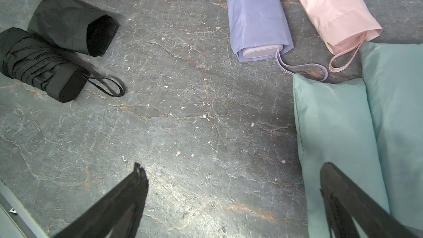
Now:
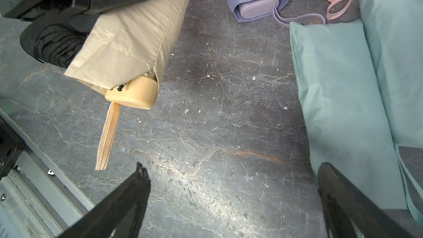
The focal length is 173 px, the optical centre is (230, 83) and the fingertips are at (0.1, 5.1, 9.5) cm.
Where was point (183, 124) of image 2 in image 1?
[174, 168]
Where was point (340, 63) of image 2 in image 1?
[343, 129]
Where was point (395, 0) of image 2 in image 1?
[398, 69]
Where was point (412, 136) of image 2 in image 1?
[410, 218]
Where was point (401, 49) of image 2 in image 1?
[402, 122]
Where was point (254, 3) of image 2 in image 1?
[259, 47]
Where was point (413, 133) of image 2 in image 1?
[412, 216]
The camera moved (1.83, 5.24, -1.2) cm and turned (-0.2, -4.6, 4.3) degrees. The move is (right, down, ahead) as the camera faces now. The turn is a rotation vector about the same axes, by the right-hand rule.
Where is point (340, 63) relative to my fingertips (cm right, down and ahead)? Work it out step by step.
In image 1: (343, 129)
Lens distortion: small
With the camera's turn undone = (343, 129) rotated by (0.2, 4.6, -4.3) degrees = (367, 121)
Parallax in y = 121 - 63 = 58 px
Pixels from centre = 121 - 83 = 38 px
Depth = (focal length * move down - pixels from centre * move ahead) / parallax = (173 * 5.24 - 38 * (-1.2)) / 58 = (906.52 - (-45.6)) / 58 = 952.12 / 58 = 16.4 cm
Right of the camera ~ 10.5 cm
Down from the camera ~ -1.7 cm
Offset = (right, down, depth) - fingertips = (10.5, -1.7, 16.4) - (0.1, 5.1, 9.5) = (10.4, -6.8, 6.9) cm
Between the fingers? no
